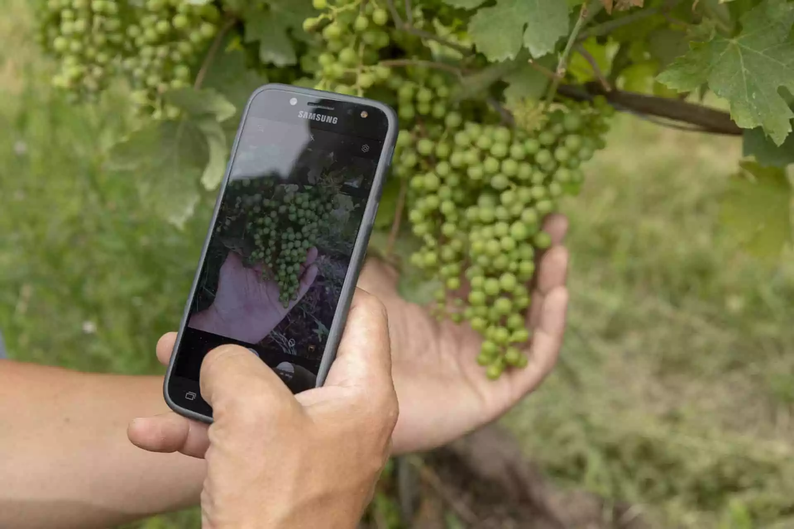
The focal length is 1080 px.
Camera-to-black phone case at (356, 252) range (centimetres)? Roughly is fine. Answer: 51 centimeters
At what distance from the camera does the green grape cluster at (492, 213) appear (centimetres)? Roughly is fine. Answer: 54 centimeters
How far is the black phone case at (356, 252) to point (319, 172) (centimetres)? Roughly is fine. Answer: 4 centimeters
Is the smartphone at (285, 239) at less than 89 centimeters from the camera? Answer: yes
